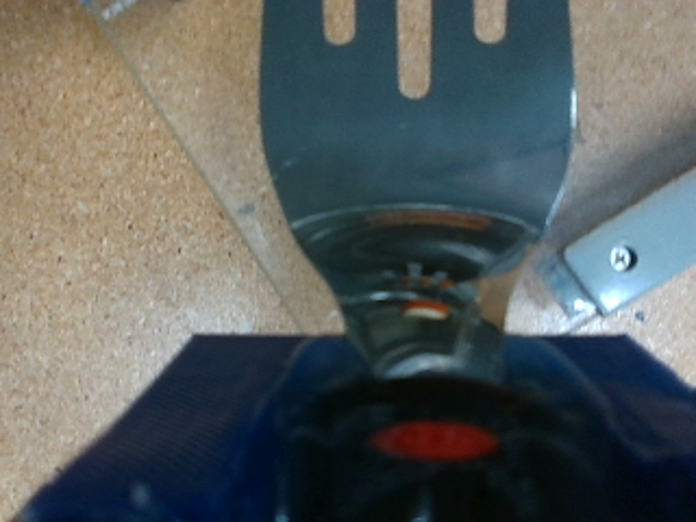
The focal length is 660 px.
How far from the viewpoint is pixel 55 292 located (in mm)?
253

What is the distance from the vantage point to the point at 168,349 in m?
0.252

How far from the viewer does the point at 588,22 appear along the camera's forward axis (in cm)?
24.6

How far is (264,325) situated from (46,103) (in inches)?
4.64

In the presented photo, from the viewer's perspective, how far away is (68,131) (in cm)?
25.4

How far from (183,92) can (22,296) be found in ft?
0.323

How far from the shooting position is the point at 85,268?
253 mm

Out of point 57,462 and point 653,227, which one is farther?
point 57,462

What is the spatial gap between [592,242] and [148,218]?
0.159 m

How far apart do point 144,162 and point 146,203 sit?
0.016 m

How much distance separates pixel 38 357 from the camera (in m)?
0.253

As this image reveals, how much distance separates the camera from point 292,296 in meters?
0.250

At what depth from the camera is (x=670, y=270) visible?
18.8cm

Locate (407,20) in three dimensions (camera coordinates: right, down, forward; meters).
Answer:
(0.018, -0.089, 0.249)

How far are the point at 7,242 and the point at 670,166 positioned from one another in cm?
24.9

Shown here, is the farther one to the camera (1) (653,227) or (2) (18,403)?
(2) (18,403)

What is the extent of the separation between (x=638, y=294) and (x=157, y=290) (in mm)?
167

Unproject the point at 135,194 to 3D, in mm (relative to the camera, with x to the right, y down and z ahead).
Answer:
(-84, -25, 253)

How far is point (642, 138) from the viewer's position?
24.5 cm

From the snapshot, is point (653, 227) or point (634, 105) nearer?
point (653, 227)

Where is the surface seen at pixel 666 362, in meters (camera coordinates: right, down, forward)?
(0.112, 0.037, 0.245)
